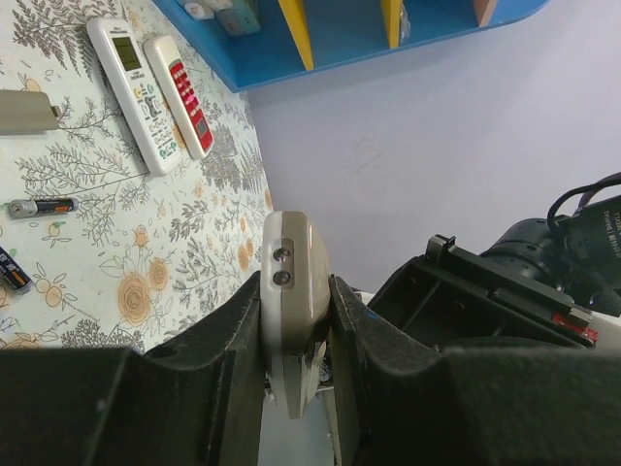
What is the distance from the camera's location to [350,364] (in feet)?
0.24

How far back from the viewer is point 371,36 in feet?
1.93

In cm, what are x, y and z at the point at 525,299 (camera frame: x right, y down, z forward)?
(12.1, 3.4, 20.4)

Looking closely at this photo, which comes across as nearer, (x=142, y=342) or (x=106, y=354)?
(x=106, y=354)

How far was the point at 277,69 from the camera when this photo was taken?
0.62m

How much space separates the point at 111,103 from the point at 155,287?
161 millimetres

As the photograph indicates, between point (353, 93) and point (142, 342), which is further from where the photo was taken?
point (353, 93)

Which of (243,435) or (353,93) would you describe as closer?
(243,435)

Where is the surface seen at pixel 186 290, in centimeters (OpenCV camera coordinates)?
(-11.8, 5.5, 38.7)

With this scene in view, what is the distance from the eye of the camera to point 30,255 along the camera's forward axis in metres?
0.22

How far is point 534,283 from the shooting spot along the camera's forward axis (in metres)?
0.20

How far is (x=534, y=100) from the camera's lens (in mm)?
699

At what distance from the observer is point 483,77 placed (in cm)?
70.2

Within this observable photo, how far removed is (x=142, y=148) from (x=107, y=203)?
6.5 cm

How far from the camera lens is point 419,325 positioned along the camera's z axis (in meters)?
0.20

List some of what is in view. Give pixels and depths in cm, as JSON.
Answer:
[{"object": "beige remote control", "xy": [295, 257], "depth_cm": 11.5}, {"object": "greenish screen", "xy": [126, 53], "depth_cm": 31.5}, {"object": "red-faced remote", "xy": [184, 92], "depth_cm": 42.1}, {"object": "loose battery", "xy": [39, 206], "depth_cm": 22.1}]

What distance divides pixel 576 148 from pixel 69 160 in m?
0.82

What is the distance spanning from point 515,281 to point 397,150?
0.59 meters
